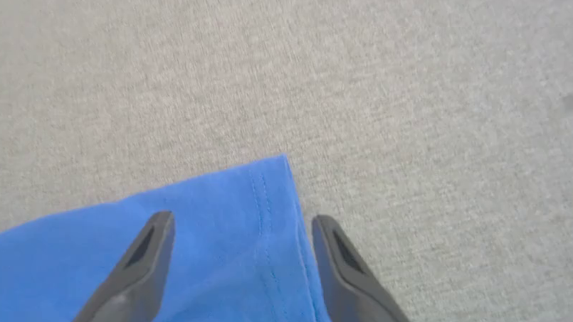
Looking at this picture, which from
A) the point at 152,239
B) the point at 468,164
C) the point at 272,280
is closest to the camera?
the point at 152,239

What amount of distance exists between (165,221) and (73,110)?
0.159 m

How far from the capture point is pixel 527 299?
152 mm

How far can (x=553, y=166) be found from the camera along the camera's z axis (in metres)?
0.173

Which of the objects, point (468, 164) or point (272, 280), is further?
point (468, 164)

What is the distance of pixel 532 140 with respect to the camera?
17.8 cm

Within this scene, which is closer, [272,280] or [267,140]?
[272,280]

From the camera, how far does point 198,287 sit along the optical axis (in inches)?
5.75

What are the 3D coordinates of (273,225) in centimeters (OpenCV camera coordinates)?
(-0.5, 2.8, 15.1)

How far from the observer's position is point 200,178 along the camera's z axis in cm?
17.1

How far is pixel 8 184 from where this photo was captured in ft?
0.625

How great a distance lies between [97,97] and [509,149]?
0.225 metres

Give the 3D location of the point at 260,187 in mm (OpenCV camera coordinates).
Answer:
(-12, 12, 162)

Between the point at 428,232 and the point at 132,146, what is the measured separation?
0.516 ft

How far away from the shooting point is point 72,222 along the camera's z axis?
161 mm

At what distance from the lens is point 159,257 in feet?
0.279

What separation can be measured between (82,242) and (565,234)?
0.216 meters

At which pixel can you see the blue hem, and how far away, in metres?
[273, 249], 0.146 metres
